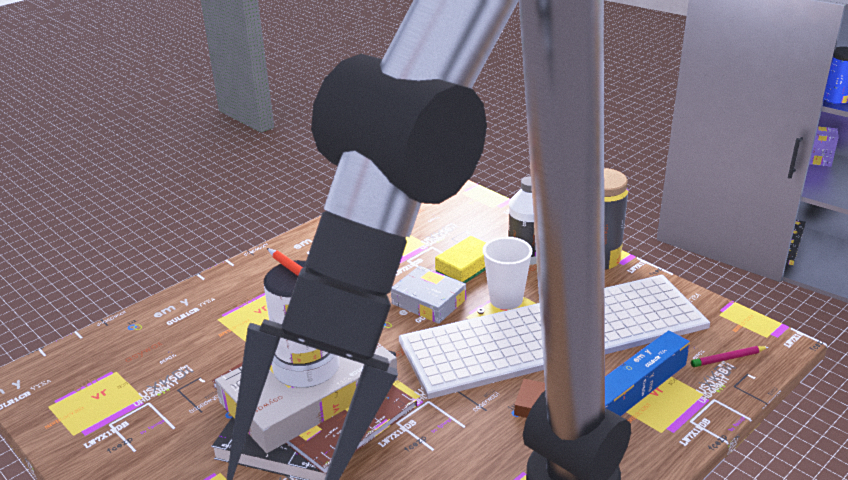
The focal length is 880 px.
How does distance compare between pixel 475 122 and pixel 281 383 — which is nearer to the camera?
pixel 475 122

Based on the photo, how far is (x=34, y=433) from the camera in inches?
45.29

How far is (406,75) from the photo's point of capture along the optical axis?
58.3 cm

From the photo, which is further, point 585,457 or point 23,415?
point 23,415

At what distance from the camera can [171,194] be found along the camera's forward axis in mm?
3034

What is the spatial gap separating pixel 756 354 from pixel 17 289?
2.126 metres

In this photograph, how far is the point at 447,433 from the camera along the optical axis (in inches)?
44.48

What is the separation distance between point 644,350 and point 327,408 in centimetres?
43.0

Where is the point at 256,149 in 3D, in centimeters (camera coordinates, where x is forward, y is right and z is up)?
(330.7, -62.6, 33.8)

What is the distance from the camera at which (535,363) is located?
1.218 meters

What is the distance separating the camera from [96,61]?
4.128 meters

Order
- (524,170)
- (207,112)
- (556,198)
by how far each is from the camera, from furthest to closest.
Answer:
(207,112) > (524,170) > (556,198)

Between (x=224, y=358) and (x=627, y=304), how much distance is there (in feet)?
1.957

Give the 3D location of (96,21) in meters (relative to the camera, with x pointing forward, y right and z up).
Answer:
(4.620, -1.710, 1.141)

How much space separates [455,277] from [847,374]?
1285 millimetres

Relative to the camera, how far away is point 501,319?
1.298 metres

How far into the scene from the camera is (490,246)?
1.340 meters
